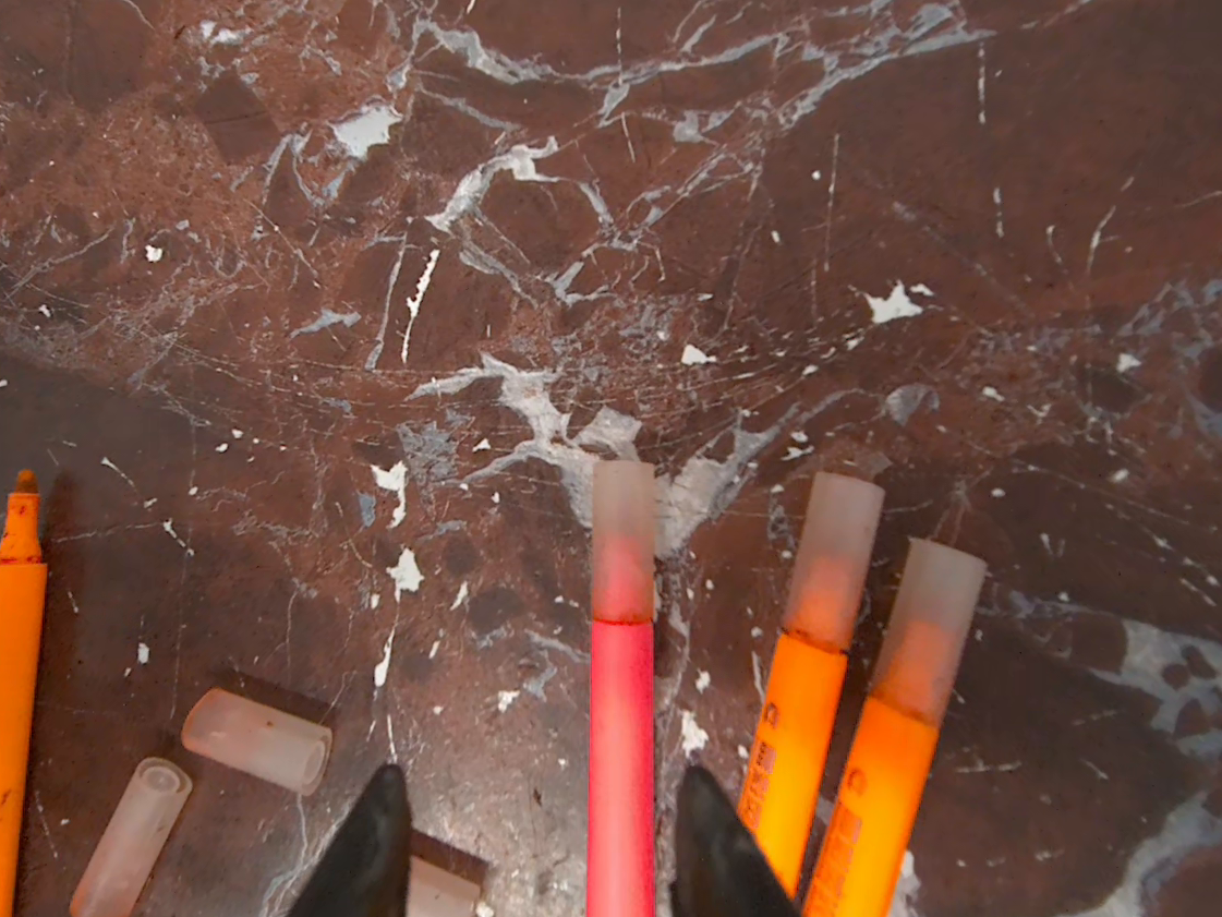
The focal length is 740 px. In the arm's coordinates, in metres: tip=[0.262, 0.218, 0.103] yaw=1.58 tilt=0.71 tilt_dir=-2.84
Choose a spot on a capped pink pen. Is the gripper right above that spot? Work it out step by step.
Capped pink pen: at (619, 739)
Where the gripper would land: (607, 684)
Gap right in the image ≈ 0.003 m
Gap up in the image ≈ -0.011 m
Image right, in the arm's axes = (cos(yaw), sin(yaw)) = (cos(1.58), sin(1.58)) = (-0.009, 1.000)
Image up, in the arm's axes = (-sin(yaw), cos(yaw)) = (-1.000, -0.009)
Move = gap right × image right + gap up × image up = 0.003 × (-0.009, 1.000) + (-0.011) × (-1.000, -0.009) = (0.011, 0.003) m
Target = tip + move = (0.262, 0.218) + (0.011, 0.003) = (0.273, 0.221) m
Length of the move = √(0.011² + 0.003²) = 0.011 m
Lined up (within 0.02 m)? 0.011 < 0.02, so yes
